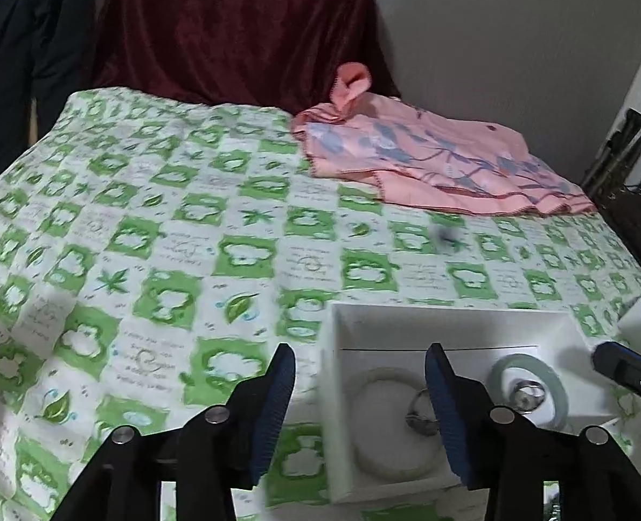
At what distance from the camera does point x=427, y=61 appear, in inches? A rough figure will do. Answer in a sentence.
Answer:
The camera is separated from point x=427, y=61 by 23 in.
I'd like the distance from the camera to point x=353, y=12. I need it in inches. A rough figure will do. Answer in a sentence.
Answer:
Seen from the camera, point x=353, y=12 lies at a depth of 15 in.
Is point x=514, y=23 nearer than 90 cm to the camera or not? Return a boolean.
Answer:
true
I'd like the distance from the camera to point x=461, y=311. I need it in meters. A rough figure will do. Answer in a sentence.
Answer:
Point x=461, y=311 sits 0.18 m from the camera.
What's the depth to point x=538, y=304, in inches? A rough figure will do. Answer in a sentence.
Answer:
The camera is separated from point x=538, y=304 by 10 in.
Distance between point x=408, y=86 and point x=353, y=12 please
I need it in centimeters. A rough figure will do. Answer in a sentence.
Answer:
The Euclidean distance from point x=408, y=86 to point x=353, y=12 measures 31 cm.
